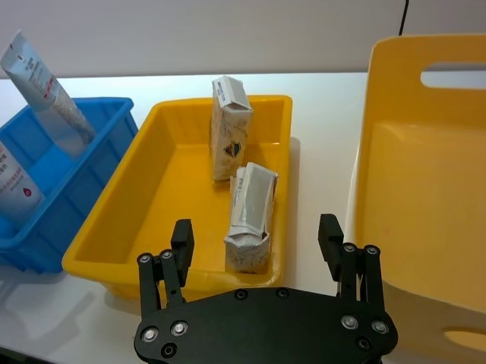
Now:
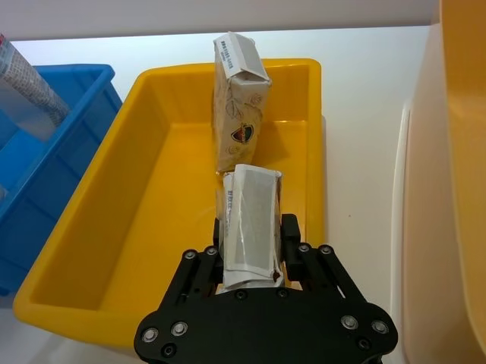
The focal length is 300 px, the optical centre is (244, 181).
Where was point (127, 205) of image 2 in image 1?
[141, 204]
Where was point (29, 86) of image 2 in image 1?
[69, 112]
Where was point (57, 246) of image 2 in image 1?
[92, 225]
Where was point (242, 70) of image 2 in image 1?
[232, 102]
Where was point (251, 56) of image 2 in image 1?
[239, 92]
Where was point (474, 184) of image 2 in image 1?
[409, 189]
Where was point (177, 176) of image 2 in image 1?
[180, 184]
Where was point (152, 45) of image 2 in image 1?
[161, 84]
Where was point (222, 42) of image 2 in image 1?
[218, 83]
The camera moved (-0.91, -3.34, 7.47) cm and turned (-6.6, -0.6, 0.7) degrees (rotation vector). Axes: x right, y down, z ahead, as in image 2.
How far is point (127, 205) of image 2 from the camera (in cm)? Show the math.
In image 1: (141, 204)
Lens distortion: small
With the camera's turn undone = (141, 204) rotated by (6.6, 0.6, -0.7) degrees = (145, 171)
Disparity in y = 171 - 205 = -34 px
Pixels from centre = 171 - 181 = -10 px
Depth = (focal length × move down - pixels from centre × move ahead) / disparity = (300 × (-3.34) - (-10) × 7.47) / (-34) = (-1002 - (-74.7)) / (-34) = -927.3 / (-34) = 27.3 cm
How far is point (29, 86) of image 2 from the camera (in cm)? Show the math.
In image 1: (69, 112)
Lens distortion: small
With the camera's turn undone = (69, 112) rotated by (6.6, 0.6, -0.7) degrees = (66, 77)
Disparity in x = 66 - 29 = 37 px
Pixels from centre = 66 - 244 = -178 px
Depth = (focal length × move right - pixels from centre × move ahead) / disparity = (300 × (-0.91) - (-178) × 7.47) / 37 = (-273 - (-1329.66)) / 37 = 1056.66 / 37 = 28.6 cm
